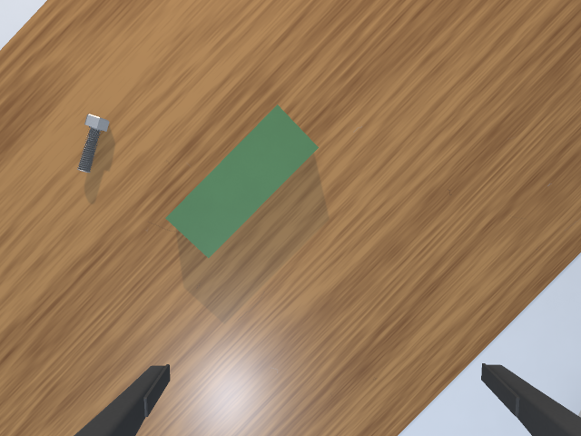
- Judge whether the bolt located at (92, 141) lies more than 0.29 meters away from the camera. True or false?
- false
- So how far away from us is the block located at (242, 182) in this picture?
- About 0.226 meters from the camera.
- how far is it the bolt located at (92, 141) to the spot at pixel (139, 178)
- 0.036 meters or so.
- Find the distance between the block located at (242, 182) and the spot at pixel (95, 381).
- Around 0.182 meters, point to point.
